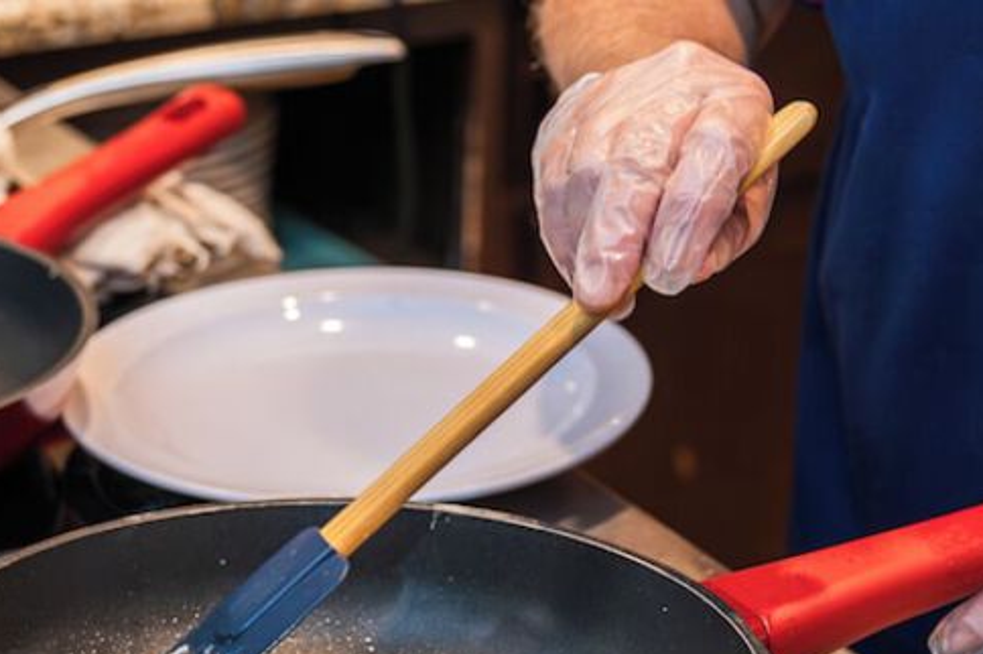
Measured from the camera, the farther of the plastic glove at column 652, row 173 and the white dinner plate is the white dinner plate.
The white kitchen towel at column 120, row 240 lies at a distance from the white dinner plate at column 342, row 386 of about 0.15 meters.
The white kitchen towel has a depth from the camera of 1.51 meters.
